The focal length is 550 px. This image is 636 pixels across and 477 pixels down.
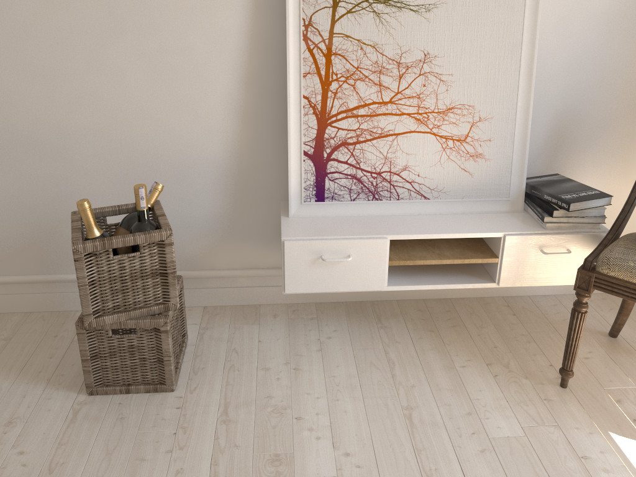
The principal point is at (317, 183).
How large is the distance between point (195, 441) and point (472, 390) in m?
0.87

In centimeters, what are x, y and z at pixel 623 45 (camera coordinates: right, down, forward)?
(110, -50, 198)

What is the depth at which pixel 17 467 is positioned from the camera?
1.46m

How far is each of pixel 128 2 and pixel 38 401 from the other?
1302 mm

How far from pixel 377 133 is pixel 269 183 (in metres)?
0.45

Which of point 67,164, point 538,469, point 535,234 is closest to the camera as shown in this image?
point 538,469

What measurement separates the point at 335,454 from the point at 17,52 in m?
1.62

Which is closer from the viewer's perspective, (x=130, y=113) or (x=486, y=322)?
(x=130, y=113)

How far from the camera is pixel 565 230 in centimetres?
186

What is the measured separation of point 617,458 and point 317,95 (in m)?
1.38

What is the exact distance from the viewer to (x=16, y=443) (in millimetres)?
1539

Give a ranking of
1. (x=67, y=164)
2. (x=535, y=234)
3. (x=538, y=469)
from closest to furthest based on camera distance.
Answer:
(x=538, y=469)
(x=535, y=234)
(x=67, y=164)

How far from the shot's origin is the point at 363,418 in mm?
1638

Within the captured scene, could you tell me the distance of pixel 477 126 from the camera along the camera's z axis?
6.31 feet

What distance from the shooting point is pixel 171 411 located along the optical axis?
166cm

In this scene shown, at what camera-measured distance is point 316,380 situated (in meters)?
1.80

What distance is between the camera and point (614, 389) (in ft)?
5.79

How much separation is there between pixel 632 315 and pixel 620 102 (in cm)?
84

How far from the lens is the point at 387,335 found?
6.67 ft

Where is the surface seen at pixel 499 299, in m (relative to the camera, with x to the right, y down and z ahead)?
(0.75, 0.48, 2.27)

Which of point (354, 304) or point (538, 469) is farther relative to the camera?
point (354, 304)

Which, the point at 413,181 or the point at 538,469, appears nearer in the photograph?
the point at 538,469

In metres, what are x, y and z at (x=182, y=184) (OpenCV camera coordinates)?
(-0.50, 0.01, 2.04)
